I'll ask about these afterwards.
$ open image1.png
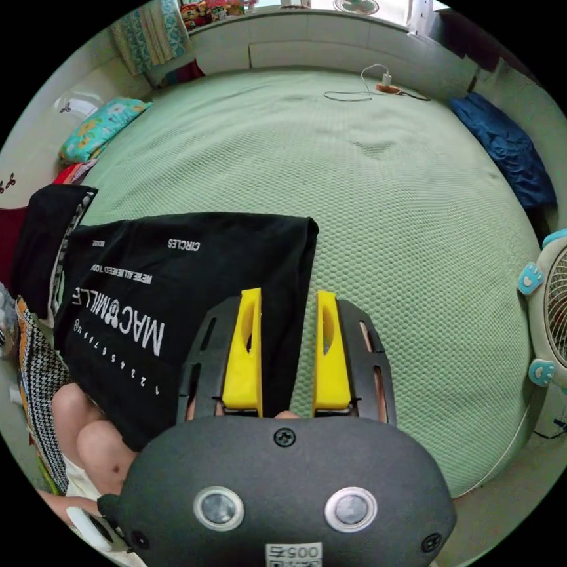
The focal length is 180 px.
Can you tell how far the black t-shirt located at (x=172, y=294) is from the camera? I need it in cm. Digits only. 21.0
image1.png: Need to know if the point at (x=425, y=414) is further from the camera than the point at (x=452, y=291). no
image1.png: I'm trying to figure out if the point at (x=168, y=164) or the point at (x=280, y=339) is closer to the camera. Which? point at (x=280, y=339)
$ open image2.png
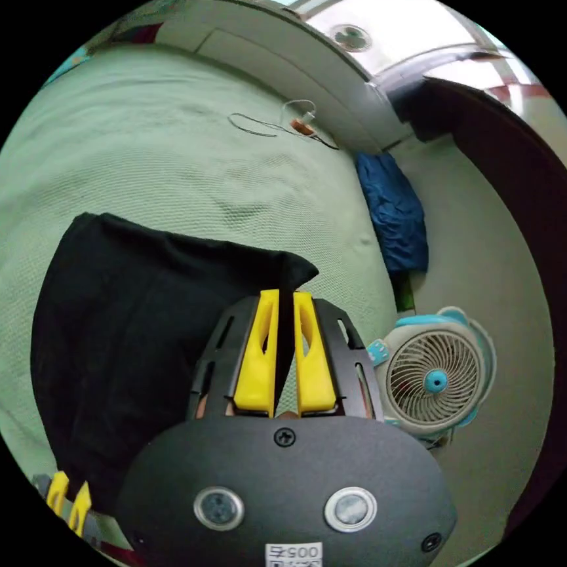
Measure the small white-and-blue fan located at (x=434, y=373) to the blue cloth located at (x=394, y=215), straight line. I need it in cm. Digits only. 62.7
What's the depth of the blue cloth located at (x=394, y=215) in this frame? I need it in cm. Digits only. 65.2
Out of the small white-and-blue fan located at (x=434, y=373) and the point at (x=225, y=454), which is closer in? point at (x=225, y=454)
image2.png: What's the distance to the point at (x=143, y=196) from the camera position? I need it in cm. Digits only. 19.7
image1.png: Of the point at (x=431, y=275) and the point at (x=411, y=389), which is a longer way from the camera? point at (x=431, y=275)
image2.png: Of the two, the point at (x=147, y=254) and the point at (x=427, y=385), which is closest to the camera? point at (x=147, y=254)
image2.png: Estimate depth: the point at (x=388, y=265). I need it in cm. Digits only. 65.7
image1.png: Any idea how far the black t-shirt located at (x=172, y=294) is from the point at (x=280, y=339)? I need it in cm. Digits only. 14.9
